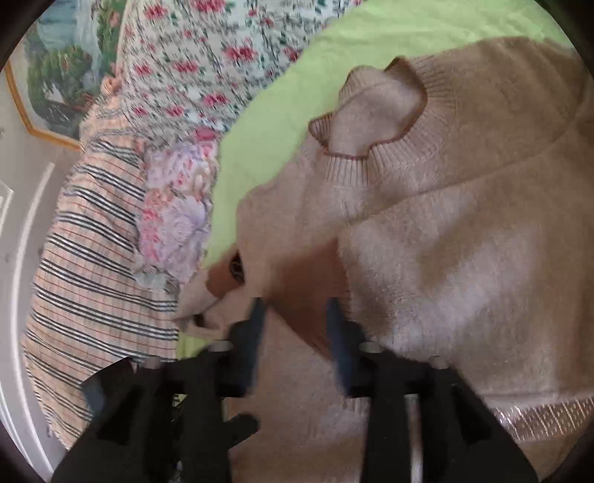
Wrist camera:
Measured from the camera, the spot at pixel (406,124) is 14.8 cm away.
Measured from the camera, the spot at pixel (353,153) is 17.6 cm away.
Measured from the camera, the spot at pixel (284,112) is 26.5 cm away.
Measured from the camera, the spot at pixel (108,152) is 41.1 cm away.
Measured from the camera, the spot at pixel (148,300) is 49.6 cm away.
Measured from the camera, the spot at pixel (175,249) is 47.6 cm away.
